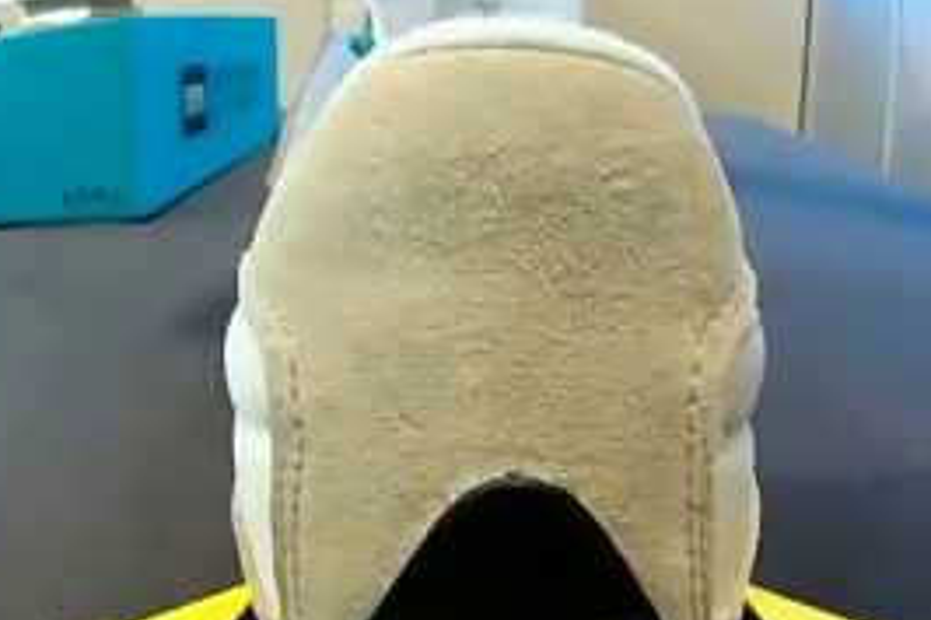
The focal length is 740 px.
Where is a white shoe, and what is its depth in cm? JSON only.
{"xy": [491, 278], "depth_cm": 7.9}
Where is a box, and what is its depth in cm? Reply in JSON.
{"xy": [96, 120], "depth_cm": 43.1}
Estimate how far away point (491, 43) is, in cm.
7.7
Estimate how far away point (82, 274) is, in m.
0.361
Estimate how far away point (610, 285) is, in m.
0.079
